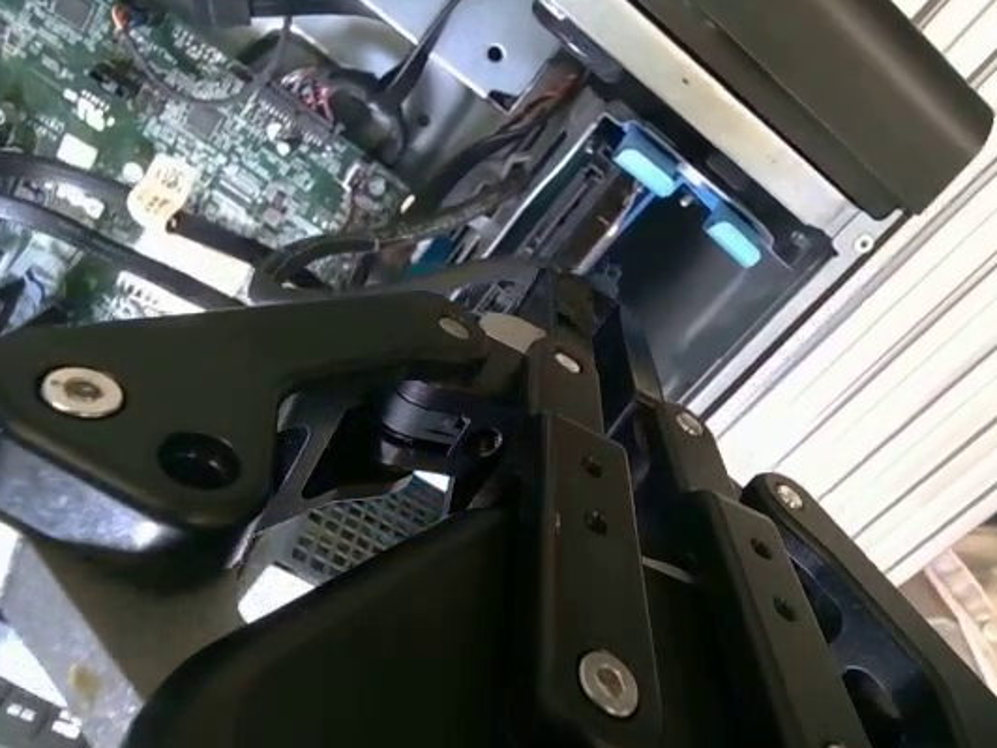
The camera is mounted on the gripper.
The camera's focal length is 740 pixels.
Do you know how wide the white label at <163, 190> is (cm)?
1.3 cm
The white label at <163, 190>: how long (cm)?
2.1 cm
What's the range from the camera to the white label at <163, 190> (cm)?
20.5 cm
